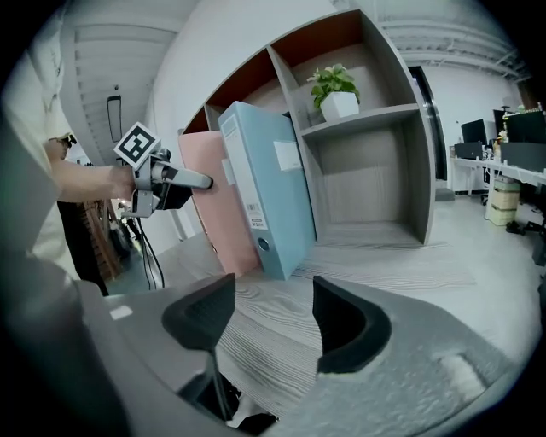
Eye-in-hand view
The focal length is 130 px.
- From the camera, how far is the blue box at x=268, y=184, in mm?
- Somewhere near 204 mm.
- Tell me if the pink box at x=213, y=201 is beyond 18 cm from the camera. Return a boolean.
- True
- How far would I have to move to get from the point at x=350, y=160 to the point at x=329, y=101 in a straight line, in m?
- That's roughly 0.172 m.
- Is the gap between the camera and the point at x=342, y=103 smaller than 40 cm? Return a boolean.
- True
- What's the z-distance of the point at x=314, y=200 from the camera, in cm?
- Looks like 29.0 cm.
